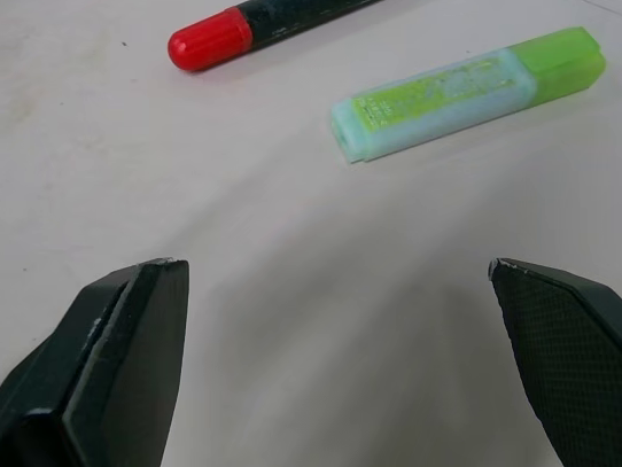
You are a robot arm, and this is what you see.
* **pixel 620,378 camera depth:** 2.5 inches
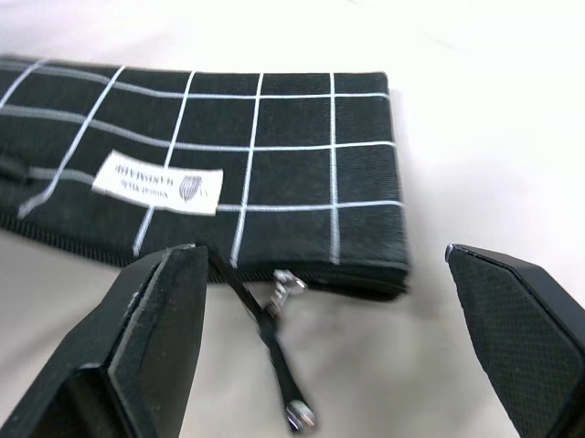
* **pixel 435,216 camera depth:** 6.2 inches
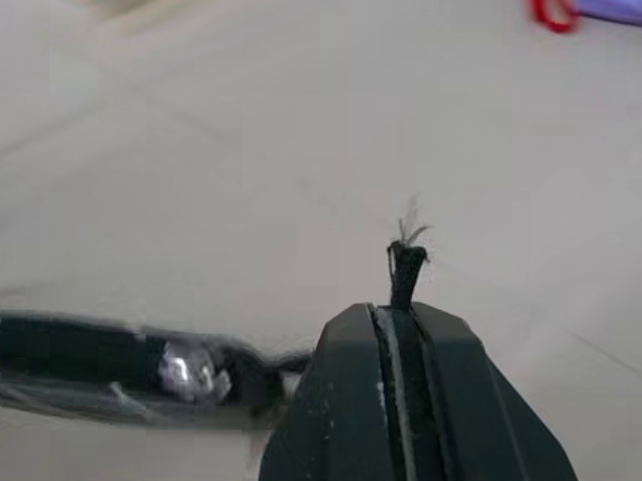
* **pixel 499,381 camera depth:** 2.9 inches
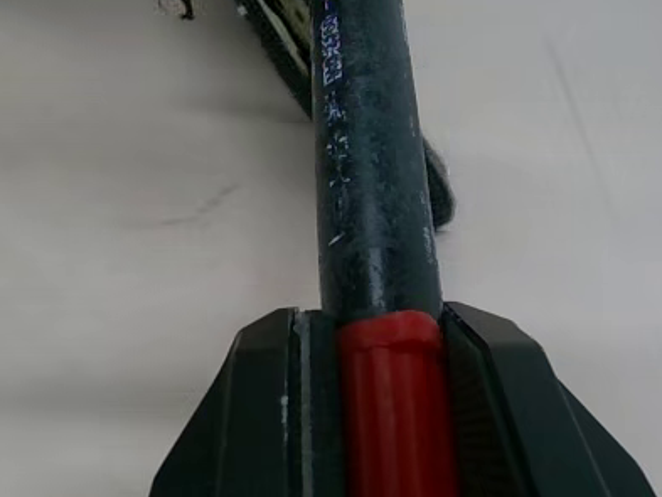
* **the red marker near 366,140 camera depth:** 4.1 inches
